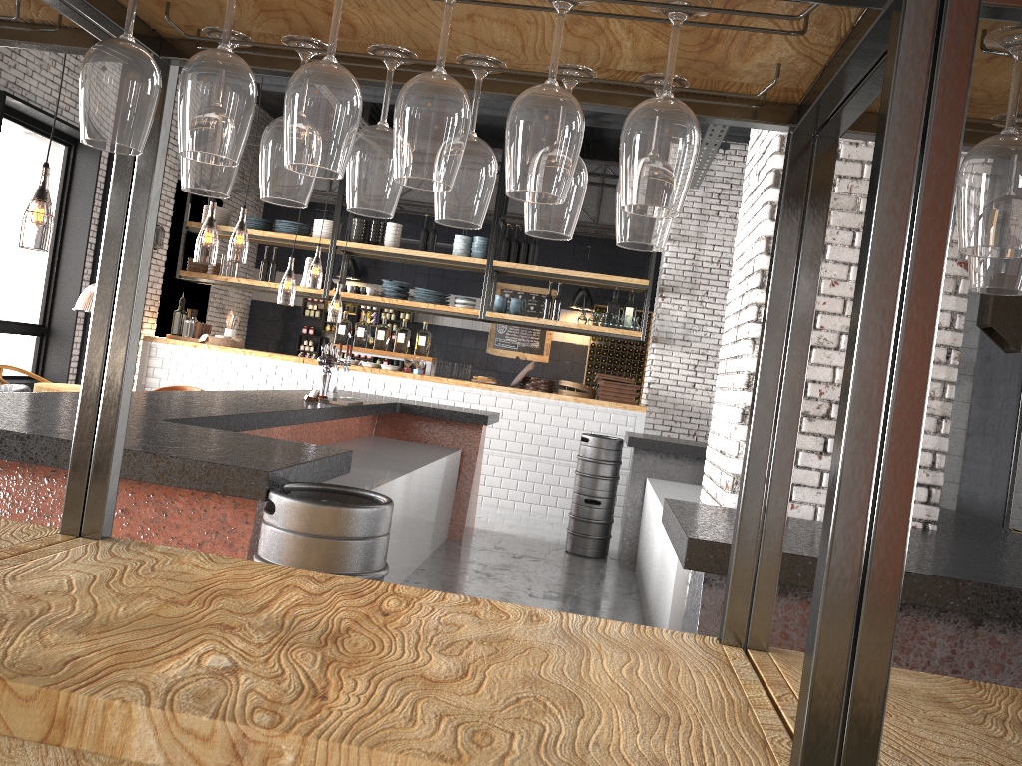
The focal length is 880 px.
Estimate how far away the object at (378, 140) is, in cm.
145.4
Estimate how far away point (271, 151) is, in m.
1.419
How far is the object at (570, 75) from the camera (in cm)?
142.4
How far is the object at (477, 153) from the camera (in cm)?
143.9
